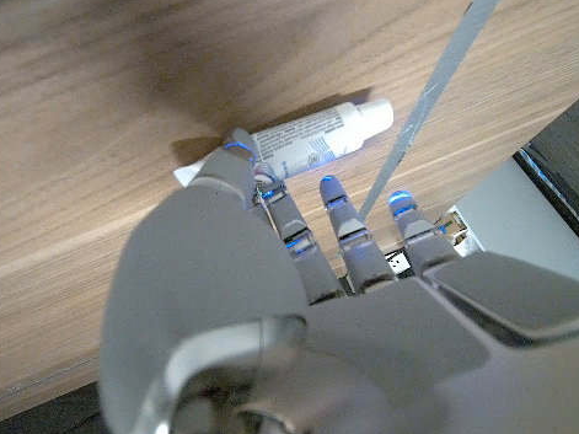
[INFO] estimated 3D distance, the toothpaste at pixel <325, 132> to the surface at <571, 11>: 17 cm
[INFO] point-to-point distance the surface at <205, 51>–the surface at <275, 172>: 6 cm
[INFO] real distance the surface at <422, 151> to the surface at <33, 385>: 71 cm
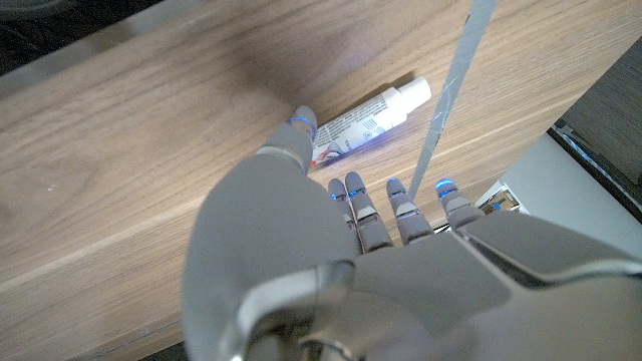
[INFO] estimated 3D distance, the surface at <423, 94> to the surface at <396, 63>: 3 cm
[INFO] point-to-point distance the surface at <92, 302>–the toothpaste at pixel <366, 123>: 40 cm
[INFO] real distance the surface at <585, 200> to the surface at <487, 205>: 47 cm
